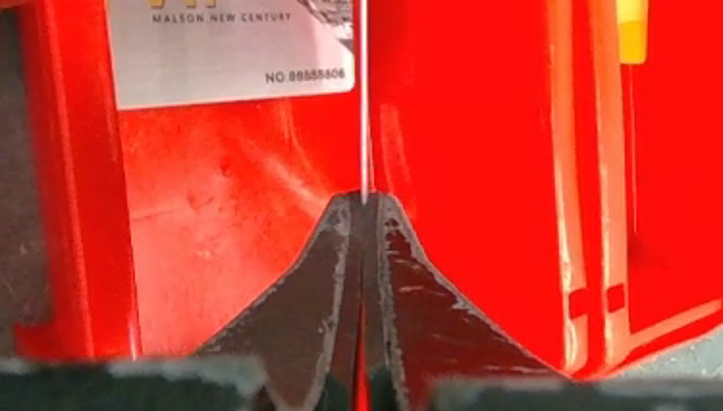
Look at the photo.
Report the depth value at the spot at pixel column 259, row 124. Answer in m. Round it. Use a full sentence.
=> Relative to the camera, the spot at pixel column 259, row 124 sits at a depth of 0.23 m.
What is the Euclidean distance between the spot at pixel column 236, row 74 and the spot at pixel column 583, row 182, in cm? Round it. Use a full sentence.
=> The distance of the spot at pixel column 236, row 74 from the spot at pixel column 583, row 182 is about 9 cm.
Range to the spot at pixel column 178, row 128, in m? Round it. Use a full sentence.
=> Measured from the camera, the spot at pixel column 178, row 128 is 0.22 m away.
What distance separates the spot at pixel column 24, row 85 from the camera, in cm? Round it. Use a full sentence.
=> The z-distance from the camera to the spot at pixel column 24, row 85 is 20 cm.
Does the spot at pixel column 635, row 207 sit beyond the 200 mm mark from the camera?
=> yes
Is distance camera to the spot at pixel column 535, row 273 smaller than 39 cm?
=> yes
